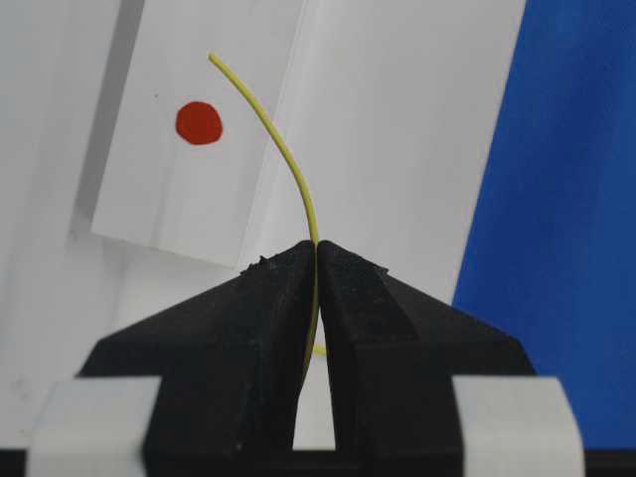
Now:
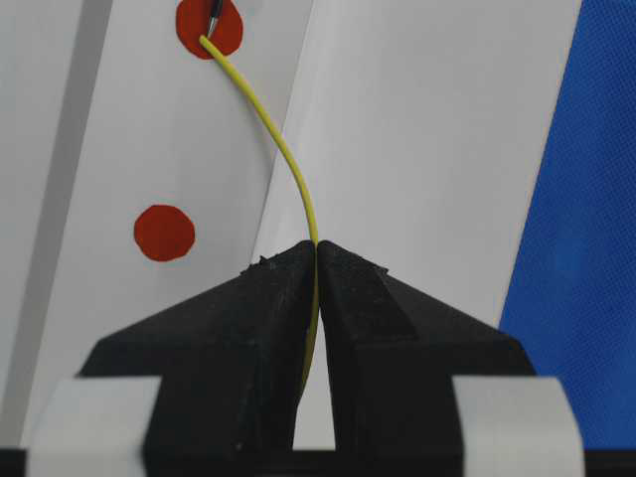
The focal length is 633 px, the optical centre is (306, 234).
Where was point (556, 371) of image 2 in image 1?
[548, 124]
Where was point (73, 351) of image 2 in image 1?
[161, 54]
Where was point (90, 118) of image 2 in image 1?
out of view
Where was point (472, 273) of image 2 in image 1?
[477, 36]
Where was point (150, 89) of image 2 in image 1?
out of view
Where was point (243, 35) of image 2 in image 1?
out of view
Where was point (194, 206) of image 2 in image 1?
out of view
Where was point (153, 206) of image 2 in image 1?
out of view
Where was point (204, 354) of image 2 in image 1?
on the gripper
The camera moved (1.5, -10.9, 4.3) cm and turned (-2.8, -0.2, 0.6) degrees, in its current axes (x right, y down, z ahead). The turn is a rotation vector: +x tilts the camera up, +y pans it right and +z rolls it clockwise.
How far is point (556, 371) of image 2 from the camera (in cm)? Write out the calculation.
Match in image 1: (548, 124)
Lens distortion: small
Corrected for the turn = (548, 124) rotated by (2.8, 0.2, -0.6) degrees = (552, 89)
Shift in y = 89 - 371 = -282 px
Pixels from centre = 89 - 234 = -145 px
Depth = (focal length × move down - pixels from centre × move ahead) / shift = (633 × (-10.9) - (-145) × 4.3) / (-282) = (-6899.7 - (-623.5)) / (-282) = -6276.2 / (-282) = 22.3 cm
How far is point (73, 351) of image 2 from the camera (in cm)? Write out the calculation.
Match in image 1: (161, 54)
Lens distortion: small
Corrected for the turn = (161, 54) rotated by (2.8, 0.2, -0.6) degrees = (159, 22)
Shift in y = 22 - 351 = -329 px
Pixels from centre = 22 - 234 = -212 px
Depth = (focal length × move down - pixels from centre × move ahead) / shift = (633 × (-10.9) - (-212) × 4.3) / (-329) = (-6899.7 - (-911.6)) / (-329) = -5988.1 / (-329) = 18.2 cm
